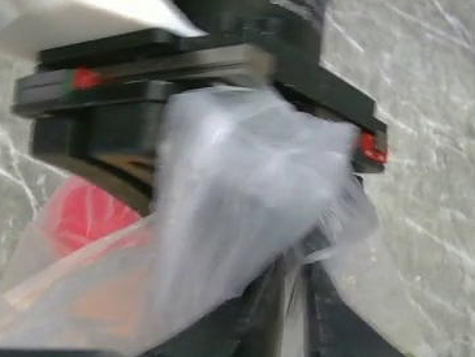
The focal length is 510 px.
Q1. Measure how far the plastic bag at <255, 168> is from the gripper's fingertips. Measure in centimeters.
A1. Approximately 3.8 cm.

